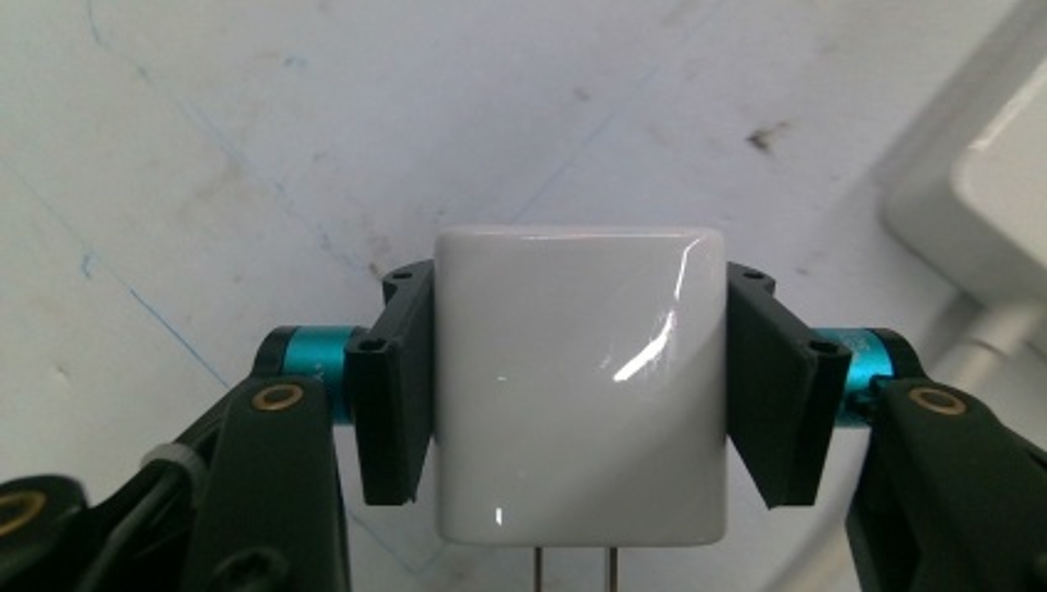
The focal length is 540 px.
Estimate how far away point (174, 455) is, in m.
0.067
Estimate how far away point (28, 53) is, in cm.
18.0
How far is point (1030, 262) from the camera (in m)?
0.133
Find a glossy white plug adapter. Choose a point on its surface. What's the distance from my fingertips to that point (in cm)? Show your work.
Where the fingertips would meet: pixel (572, 326), depth ≈ 11.2 cm
Glossy white plug adapter: pixel (583, 309), depth ≈ 9.2 cm
Ahead = object depth - fingertip depth = 9.2 - 11.2 = -2.0 cm
Right of the fingertips ≈ 0.0 cm
Down from the fingertips ≈ -0.4 cm
Straight-line distance = √(ahead² + right² + down²) = √((-2.0)² + 0.0² + (-0.4)²) = 2.0 cm
